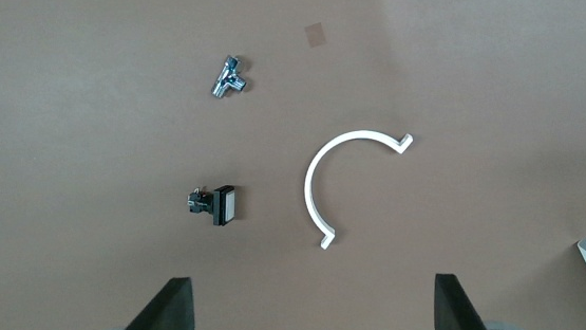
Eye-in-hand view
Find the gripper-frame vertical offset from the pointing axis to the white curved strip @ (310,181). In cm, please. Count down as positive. 4.8
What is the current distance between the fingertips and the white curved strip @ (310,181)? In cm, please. 41.8
